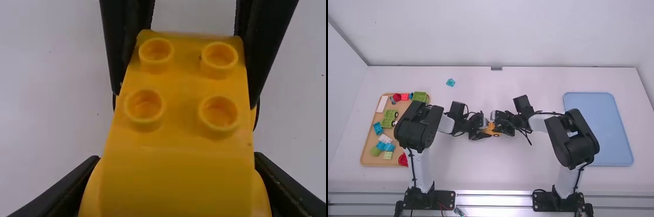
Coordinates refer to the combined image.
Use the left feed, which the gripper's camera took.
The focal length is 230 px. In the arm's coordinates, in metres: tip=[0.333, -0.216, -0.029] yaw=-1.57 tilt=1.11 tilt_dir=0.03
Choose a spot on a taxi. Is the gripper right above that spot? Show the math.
Taxi: pixel (187, 131)
Spot straight below the gripper: (175, 167)
Offset right in the image ≈ 0.006 m
Offset up in the image ≈ -0.006 m, after correcting for the viewing angle (in raw pixels, the point is above the landing spot)
Image right, in the arm's axes = (cos(yaw), sin(yaw)) = (cos(-1.57), sin(-1.57)) = (0.001, -1.000)
Image up, in the arm's axes = (-sin(yaw), cos(yaw)) = (1.000, 0.001)
Move = offset right * image right + offset up * image up = 0.006 * (0.001, -1.000) + (-0.006) * (1.000, 0.001) = (-0.006, -0.006) m
Goal = tip + move = (0.333, -0.216) + (-0.006, -0.006) = (0.327, -0.222) m
Distance to move = sqrt((-0.006)^2 + (-0.006)^2) = 0.008 m
Lined up (within 0.02 m)? 0.008 < 0.02, so yes
